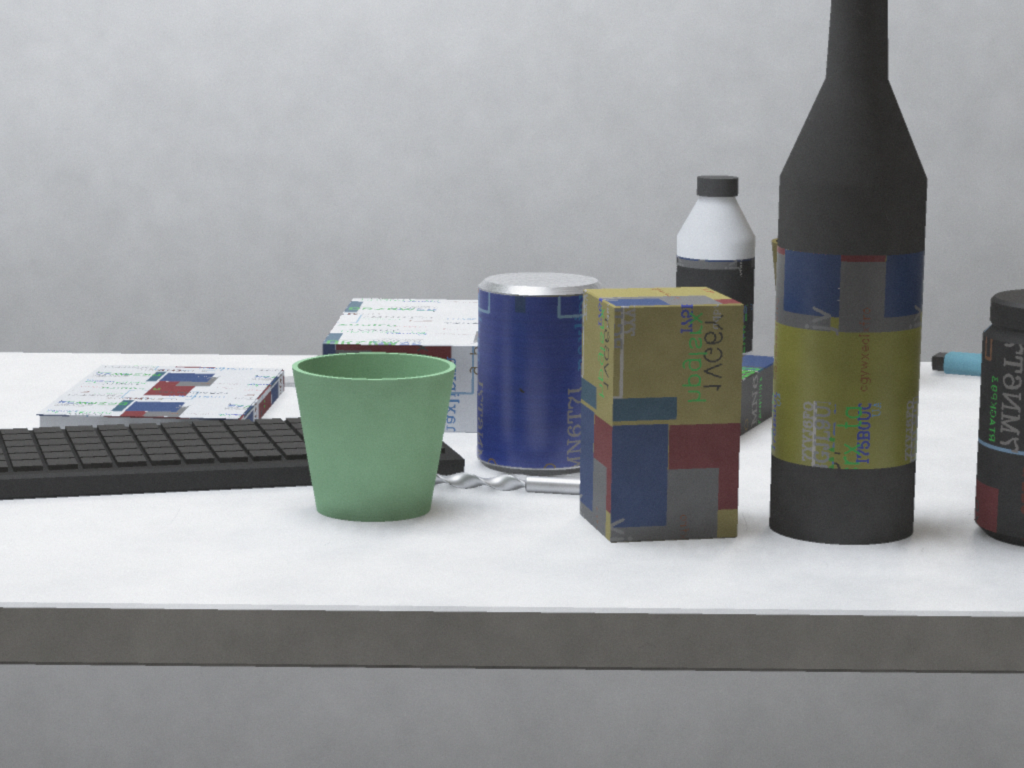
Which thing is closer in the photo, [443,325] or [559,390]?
[559,390]

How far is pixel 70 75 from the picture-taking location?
214.3cm

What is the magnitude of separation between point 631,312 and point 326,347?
0.346 metres

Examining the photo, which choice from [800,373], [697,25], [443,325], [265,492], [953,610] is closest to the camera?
[953,610]

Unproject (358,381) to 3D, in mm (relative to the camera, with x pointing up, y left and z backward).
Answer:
(1, 80, -1291)

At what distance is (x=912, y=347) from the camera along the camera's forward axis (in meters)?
1.275

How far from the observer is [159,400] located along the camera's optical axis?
1576mm

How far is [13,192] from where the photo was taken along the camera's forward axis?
2.161m

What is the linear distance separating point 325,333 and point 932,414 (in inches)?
27.65

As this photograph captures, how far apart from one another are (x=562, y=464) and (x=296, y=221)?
786mm

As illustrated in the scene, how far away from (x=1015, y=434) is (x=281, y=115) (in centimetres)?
102.8

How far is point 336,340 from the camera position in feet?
5.125

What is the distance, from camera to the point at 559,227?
2.169 m

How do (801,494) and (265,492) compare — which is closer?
(801,494)

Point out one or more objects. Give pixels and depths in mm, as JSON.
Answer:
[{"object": "box", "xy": [660, 413], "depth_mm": 1270}, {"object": "cup", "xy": [373, 431], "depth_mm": 1300}]

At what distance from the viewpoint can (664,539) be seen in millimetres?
1282

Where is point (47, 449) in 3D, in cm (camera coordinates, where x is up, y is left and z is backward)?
(-3.7, 26.4, -141.1)

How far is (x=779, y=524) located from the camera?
1.299 metres
